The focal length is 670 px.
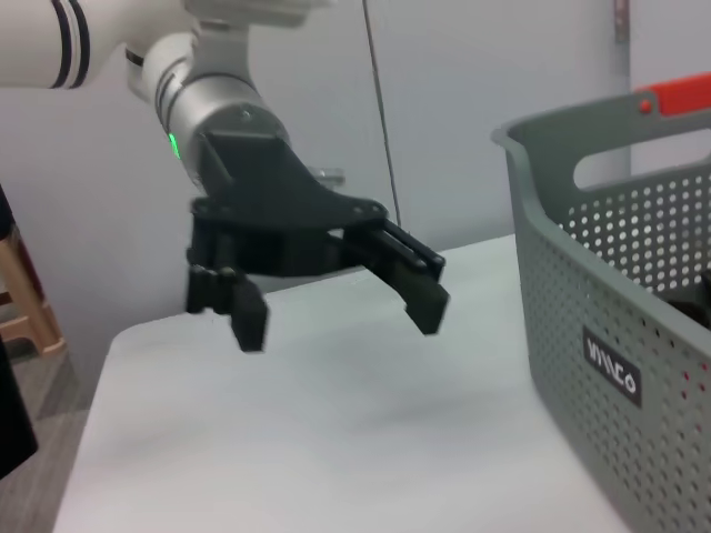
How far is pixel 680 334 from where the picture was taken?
0.839 feet

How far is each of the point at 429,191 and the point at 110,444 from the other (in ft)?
1.342

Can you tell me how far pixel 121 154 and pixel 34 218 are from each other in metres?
0.111

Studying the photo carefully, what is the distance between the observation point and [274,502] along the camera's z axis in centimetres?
43.3

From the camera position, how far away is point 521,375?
19.96 inches

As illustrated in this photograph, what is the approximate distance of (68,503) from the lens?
18.44 inches

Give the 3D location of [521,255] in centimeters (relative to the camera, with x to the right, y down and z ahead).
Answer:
(10.3, -0.9, 43.5)

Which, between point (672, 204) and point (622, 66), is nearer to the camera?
point (672, 204)

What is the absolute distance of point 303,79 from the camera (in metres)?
0.673

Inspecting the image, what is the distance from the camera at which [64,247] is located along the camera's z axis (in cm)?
69.8

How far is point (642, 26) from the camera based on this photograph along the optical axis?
67.4cm

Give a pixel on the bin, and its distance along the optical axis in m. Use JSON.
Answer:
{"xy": [579, 278], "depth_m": 0.344}

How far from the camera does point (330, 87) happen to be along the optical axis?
680mm

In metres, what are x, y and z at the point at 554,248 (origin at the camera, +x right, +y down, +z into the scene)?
(0.105, -0.012, 0.367)

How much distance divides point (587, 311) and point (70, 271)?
555mm

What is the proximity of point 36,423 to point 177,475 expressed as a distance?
1636mm

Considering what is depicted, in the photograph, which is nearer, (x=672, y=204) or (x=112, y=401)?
(x=672, y=204)

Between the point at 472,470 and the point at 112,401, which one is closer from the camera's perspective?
the point at 472,470
